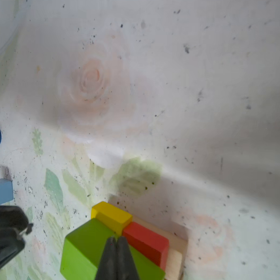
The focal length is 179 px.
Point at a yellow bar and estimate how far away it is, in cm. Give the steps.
Position in the image: (112, 216)
Edge pixels: (93, 205), (126, 226)
Apparent size = √((126 - 93)² + (226 - 205)²) = 39 px
True size ≈ 3.1 cm
Distance from the camera = focal length · true size / apparent size = 179 · 3.1 / 39 = 14.2 cm
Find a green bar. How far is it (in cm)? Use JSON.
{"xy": [86, 241], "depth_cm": 11.8}
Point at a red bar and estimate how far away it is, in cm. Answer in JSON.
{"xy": [144, 241], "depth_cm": 11.8}
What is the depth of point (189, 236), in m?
0.129
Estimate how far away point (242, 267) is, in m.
0.112
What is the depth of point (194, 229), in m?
0.127
